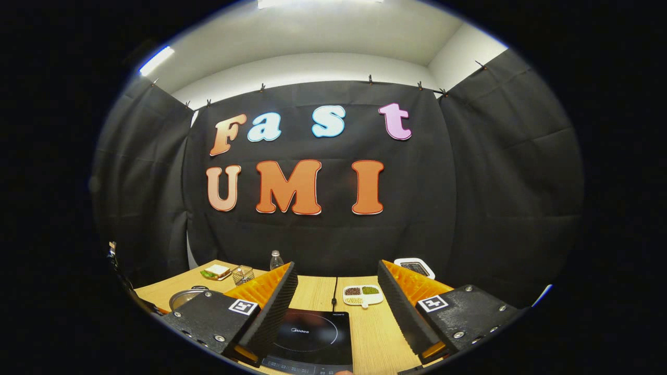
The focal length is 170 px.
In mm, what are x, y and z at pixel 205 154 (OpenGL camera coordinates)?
(-865, 281, -840)

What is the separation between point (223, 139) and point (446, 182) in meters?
1.398

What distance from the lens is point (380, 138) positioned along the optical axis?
846 millimetres

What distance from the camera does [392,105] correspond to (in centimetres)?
86.9

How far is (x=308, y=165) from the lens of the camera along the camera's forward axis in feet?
2.739

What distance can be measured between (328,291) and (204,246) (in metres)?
0.787

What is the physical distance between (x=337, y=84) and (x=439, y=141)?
0.776 metres

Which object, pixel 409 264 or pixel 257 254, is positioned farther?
pixel 257 254

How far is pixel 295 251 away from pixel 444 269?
0.917 meters

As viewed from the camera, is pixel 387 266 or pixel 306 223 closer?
pixel 387 266

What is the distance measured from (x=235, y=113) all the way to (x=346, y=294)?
4.329ft

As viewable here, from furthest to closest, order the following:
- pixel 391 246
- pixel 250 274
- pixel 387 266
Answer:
pixel 391 246 → pixel 250 274 → pixel 387 266

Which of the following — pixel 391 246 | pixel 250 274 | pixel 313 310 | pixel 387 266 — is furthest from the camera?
pixel 391 246

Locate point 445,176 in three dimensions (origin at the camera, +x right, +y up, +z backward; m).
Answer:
(0.654, 0.097, -0.819)

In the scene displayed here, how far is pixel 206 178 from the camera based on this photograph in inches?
32.68

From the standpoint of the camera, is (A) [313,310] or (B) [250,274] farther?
(B) [250,274]

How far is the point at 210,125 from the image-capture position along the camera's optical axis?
86.0cm

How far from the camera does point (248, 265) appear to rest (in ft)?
2.594

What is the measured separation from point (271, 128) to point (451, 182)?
1.121 meters

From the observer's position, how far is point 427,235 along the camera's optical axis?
2.591ft

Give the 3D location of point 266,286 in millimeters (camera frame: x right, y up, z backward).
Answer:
(-50, -79, -97)

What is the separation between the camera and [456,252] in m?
0.734

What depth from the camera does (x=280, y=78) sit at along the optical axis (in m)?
1.018
